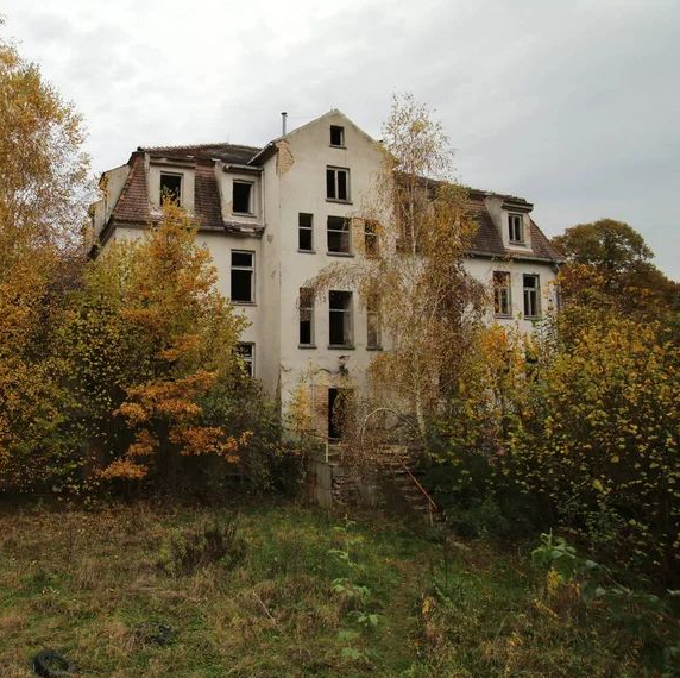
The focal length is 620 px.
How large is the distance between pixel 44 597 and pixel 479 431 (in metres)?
10.3

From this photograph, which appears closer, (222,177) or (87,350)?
(87,350)

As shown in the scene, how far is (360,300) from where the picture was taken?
21.4 m

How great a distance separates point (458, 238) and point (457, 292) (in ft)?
6.81

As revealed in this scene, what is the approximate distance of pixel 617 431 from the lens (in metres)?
11.0

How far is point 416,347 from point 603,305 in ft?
19.8

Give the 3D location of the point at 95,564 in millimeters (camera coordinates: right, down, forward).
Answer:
(-4363, 4021, 11115)

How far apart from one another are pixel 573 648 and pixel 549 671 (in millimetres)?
793

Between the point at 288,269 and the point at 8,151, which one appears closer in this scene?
the point at 8,151

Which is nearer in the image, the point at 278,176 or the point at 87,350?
the point at 87,350

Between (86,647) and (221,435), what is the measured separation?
9.98 meters

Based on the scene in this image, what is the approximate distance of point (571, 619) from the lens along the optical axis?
28.7 ft

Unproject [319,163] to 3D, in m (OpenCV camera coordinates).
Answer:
(-0.81, -6.81, 24.16)

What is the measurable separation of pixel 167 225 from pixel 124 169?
9280mm

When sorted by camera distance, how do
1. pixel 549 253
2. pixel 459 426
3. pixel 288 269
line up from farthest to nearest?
pixel 549 253, pixel 288 269, pixel 459 426

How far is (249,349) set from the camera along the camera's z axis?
2433 centimetres

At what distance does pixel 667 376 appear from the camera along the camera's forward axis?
1020 centimetres

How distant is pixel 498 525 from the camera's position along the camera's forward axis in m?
15.1

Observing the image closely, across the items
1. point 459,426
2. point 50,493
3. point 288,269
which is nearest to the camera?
point 459,426

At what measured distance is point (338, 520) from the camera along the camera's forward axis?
16.7 meters

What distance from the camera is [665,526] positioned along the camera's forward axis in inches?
433

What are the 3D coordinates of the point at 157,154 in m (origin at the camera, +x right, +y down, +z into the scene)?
(-6.87, -6.97, 23.38)

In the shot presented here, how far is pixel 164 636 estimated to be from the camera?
8197 millimetres
